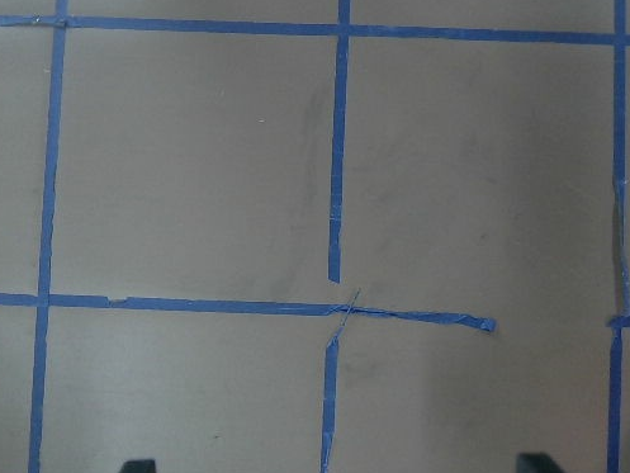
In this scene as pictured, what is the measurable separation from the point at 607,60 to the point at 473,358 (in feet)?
0.908

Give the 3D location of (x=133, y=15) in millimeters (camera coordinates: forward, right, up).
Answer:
(503, -155, 188)

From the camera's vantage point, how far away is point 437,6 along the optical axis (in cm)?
51.3

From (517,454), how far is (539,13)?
37.1cm

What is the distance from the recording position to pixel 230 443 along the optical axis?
478mm

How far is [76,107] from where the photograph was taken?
19.51 inches

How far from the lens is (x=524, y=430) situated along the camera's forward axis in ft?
1.599

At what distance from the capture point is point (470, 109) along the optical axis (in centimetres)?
50.7

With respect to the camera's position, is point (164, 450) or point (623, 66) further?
point (623, 66)

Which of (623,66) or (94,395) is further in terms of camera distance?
(623,66)

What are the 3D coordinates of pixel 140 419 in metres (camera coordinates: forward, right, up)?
(0.477, -0.145, -0.151)

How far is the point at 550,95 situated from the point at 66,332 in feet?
1.486

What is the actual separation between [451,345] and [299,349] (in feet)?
0.414

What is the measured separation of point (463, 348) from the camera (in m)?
0.491

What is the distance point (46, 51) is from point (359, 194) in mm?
294

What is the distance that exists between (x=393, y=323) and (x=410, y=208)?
3.84 inches

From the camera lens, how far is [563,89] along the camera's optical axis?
51.1 cm

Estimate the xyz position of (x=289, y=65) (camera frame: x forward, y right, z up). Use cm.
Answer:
(50.5, -2.2, 14.5)

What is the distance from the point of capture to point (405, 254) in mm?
496

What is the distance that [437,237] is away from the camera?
498 millimetres
